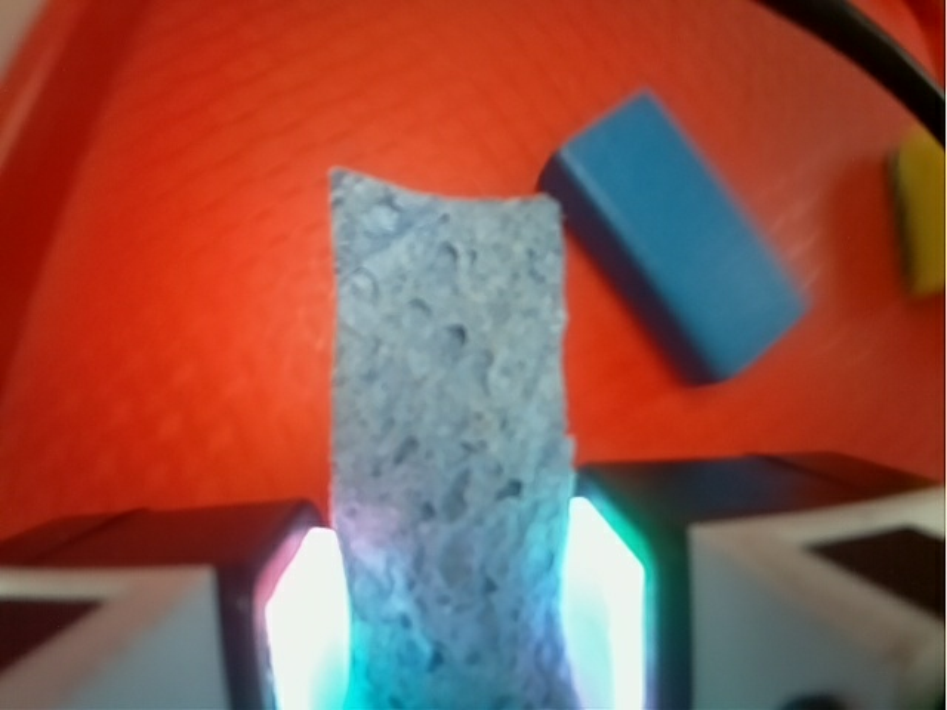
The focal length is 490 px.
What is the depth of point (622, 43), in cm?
12.3
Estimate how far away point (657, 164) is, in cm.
10.1
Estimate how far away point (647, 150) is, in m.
0.102
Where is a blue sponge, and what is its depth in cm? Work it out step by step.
Position in the image: (659, 222)
Edge pixels: (587, 129), (759, 355)
Apparent size = sqrt((759 - 587)^2 + (355 - 129)^2) = 284 px
True size: about 6.0 cm
Distance = focal length * true size / apparent size = 490 * 6.0 / 284 = 10.4 cm
